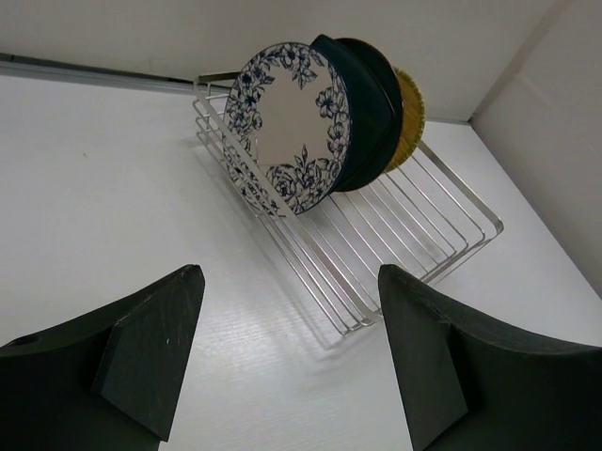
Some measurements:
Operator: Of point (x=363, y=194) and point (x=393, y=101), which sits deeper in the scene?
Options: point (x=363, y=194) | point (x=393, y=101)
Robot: point (x=363, y=194)
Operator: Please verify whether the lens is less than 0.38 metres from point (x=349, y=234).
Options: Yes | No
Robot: No
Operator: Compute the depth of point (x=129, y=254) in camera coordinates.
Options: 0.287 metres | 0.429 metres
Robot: 0.429 metres
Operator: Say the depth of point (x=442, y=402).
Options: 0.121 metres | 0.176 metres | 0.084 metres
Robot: 0.084 metres
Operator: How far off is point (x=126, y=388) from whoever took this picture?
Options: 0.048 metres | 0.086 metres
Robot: 0.086 metres
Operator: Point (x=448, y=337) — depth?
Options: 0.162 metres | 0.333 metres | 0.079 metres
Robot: 0.079 metres
